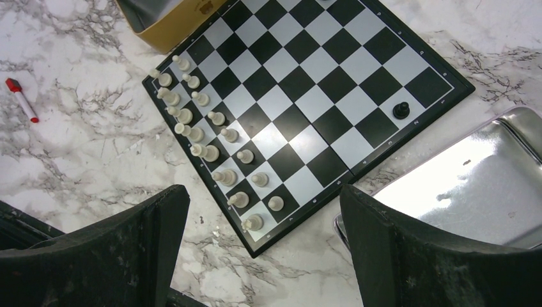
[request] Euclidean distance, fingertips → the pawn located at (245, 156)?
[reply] Approx. 16.3 centimetres
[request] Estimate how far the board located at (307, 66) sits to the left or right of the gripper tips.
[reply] Right: 4.6 centimetres
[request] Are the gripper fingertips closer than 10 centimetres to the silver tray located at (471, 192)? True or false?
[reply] False
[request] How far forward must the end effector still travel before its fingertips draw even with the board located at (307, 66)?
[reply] Approx. 19.7 centimetres
